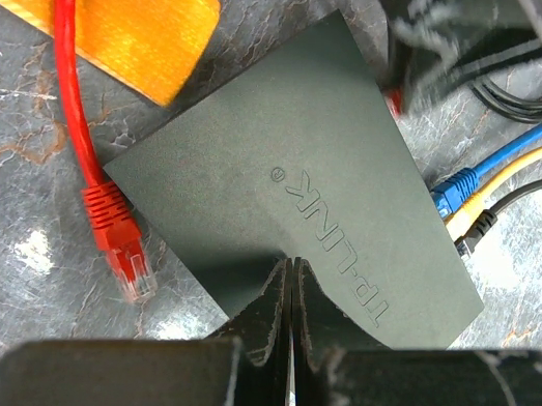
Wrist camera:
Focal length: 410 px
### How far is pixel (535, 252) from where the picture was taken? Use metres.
Close to 0.246 metres.

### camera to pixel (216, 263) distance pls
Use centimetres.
Somewhere near 14.3 centimetres.

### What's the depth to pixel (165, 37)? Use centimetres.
Around 14.8 centimetres.

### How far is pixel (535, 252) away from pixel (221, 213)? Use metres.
It's about 0.215 metres.

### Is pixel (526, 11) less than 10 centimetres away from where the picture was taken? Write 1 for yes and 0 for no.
1

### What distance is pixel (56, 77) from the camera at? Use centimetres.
14.0 centimetres or so.

